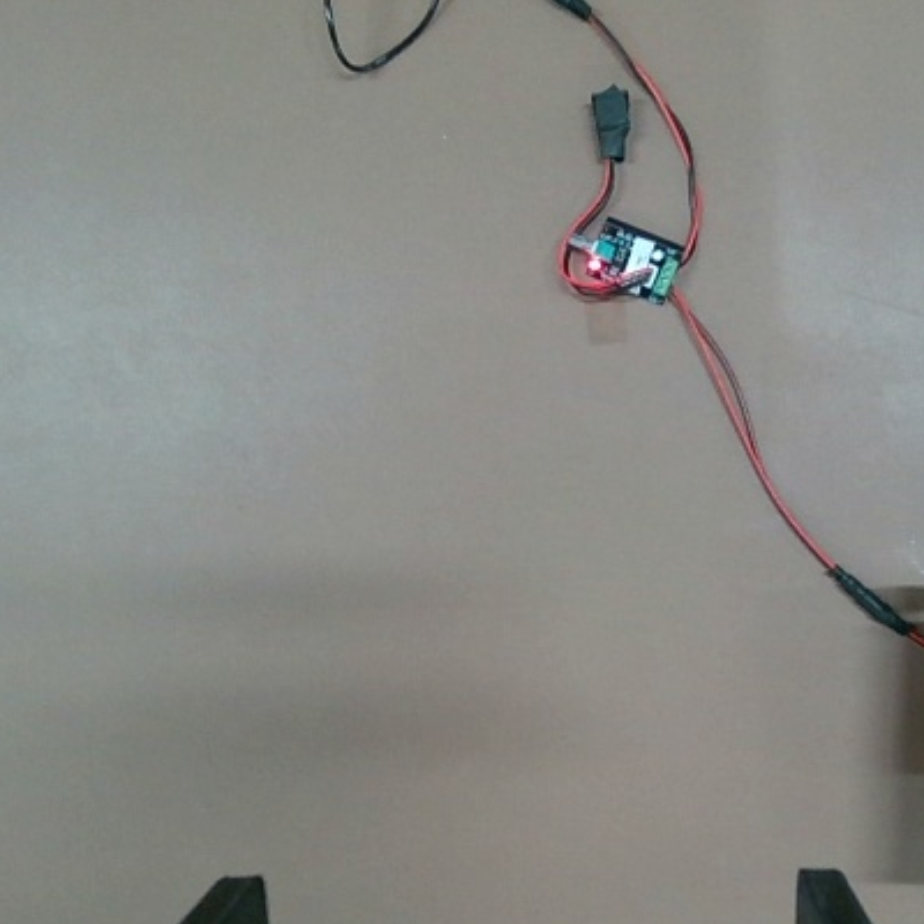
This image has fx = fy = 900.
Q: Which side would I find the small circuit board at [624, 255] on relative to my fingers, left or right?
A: right
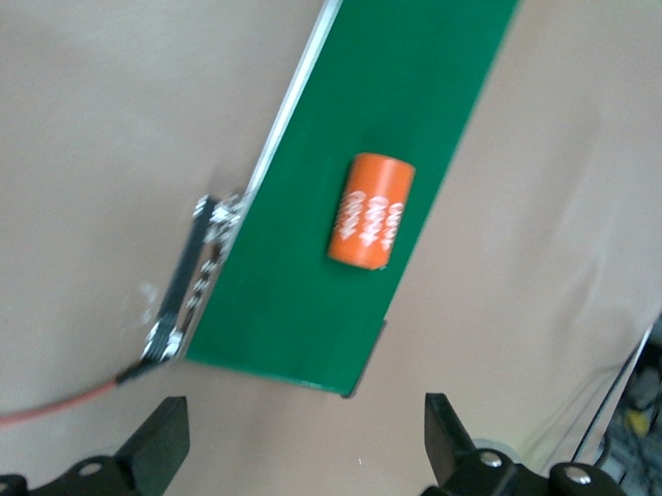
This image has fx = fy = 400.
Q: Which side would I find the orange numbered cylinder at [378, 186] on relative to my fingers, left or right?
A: right
